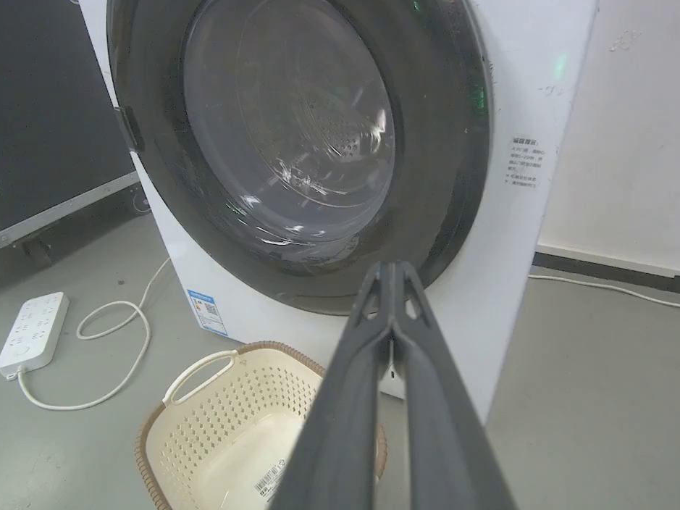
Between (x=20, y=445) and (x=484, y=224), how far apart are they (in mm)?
860

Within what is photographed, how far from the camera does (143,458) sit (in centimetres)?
45.7

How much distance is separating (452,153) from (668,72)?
669 millimetres

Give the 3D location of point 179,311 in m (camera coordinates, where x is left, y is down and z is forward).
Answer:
(0.395, 0.140, 0.924)

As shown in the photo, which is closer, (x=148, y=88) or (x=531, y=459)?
(x=148, y=88)

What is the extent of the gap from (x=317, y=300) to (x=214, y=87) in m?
0.311

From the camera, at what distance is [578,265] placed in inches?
34.01

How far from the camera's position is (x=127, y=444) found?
0.642 metres

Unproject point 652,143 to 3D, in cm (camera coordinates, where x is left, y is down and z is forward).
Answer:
(-66.0, -23.9, 66.3)

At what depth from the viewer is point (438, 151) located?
1.023 ft

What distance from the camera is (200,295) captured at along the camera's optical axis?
740mm

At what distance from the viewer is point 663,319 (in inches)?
28.77

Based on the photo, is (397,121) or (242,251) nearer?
(397,121)

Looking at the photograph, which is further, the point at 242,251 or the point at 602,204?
the point at 602,204

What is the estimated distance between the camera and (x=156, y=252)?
117.8cm

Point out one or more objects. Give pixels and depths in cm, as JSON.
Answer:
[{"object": "door", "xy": [290, 132], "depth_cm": 47.5}]

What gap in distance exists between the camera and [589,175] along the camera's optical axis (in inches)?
29.72

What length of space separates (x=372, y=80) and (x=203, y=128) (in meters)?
0.272
